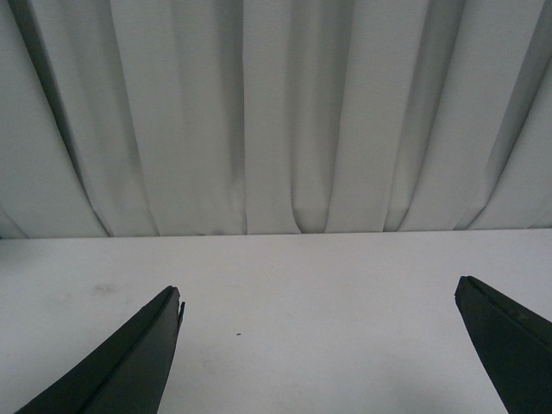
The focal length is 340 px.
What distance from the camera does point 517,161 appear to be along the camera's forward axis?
0.490 meters

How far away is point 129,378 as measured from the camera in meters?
0.072

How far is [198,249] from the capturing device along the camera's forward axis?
1.789 ft

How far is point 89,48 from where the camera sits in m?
0.392

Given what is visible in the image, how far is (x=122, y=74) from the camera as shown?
0.412 m

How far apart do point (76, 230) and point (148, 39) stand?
34.7 centimetres

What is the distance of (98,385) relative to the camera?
0.209 ft

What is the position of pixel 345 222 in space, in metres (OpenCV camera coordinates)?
(0.112, 0.019, 0.558)

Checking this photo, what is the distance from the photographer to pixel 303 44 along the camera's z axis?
15.74 inches

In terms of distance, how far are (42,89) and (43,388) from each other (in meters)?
0.348

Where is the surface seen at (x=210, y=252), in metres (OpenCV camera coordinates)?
(-0.104, 0.064, 0.538)

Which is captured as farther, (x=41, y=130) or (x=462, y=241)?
(x=462, y=241)

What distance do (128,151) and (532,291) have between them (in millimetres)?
583

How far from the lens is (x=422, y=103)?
449 mm

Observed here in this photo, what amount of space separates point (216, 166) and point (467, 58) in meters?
0.340

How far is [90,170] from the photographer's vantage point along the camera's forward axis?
0.480m

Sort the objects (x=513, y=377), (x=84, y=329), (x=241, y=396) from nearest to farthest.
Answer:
(x=513, y=377)
(x=241, y=396)
(x=84, y=329)

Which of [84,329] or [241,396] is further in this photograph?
[84,329]

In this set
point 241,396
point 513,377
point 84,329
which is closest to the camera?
point 513,377

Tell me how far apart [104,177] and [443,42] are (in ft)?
1.574

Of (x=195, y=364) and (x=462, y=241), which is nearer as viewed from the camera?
(x=195, y=364)

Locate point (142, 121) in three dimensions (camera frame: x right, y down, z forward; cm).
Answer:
(-16.8, -11.4, 43.1)

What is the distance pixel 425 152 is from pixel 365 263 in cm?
18.2
